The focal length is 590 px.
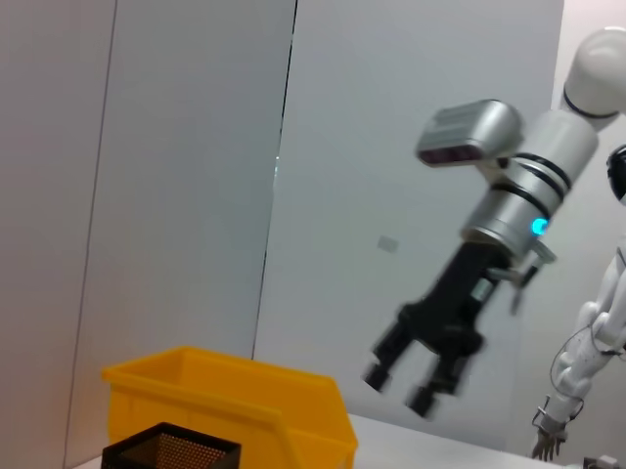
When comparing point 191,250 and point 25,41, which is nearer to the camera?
point 25,41

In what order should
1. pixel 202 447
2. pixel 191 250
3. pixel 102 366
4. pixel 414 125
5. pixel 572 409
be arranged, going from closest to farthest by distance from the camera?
pixel 202 447 → pixel 102 366 → pixel 191 250 → pixel 414 125 → pixel 572 409

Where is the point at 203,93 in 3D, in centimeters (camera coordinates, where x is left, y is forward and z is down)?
(12.8, 74.8, -18.1)

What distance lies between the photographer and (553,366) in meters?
2.07

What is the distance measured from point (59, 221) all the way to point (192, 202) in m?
0.22

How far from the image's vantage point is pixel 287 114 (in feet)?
3.16

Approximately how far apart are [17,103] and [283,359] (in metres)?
0.60

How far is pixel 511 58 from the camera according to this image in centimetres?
87.0

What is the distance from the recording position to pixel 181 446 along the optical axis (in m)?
0.46

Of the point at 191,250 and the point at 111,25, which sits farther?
the point at 191,250

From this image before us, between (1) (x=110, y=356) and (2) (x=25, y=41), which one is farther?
(1) (x=110, y=356)

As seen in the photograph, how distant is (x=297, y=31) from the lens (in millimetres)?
957

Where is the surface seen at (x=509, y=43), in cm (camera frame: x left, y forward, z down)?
(-29.3, 87.0, -28.1)

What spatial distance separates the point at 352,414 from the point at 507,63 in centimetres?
56.9

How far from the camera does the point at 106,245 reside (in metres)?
0.62

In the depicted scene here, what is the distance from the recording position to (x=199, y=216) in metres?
0.77

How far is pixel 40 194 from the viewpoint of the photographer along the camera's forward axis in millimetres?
532

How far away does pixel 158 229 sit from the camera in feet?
2.29

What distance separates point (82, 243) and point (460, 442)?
612 millimetres

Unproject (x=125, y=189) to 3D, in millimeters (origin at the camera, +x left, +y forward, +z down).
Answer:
(192, 636, -51)

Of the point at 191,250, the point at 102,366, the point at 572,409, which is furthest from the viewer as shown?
the point at 572,409

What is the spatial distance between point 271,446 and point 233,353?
42.3 centimetres

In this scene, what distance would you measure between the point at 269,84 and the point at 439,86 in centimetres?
25.6
